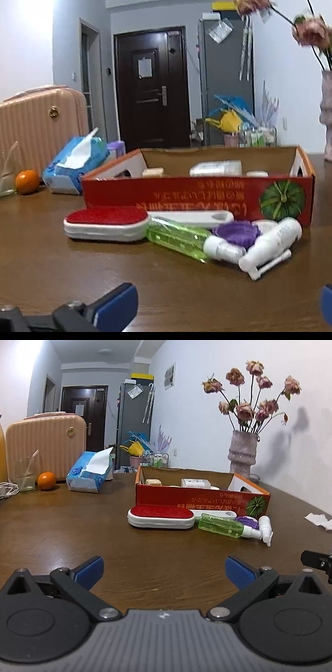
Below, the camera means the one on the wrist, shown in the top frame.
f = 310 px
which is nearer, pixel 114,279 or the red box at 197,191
Pixel 114,279.

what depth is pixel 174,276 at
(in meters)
0.295 m.

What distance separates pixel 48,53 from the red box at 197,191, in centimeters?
294.6 cm.

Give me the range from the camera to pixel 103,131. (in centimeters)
449.5 cm.

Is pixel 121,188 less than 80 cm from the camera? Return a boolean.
True

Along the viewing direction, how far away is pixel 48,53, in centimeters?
279.6 cm.

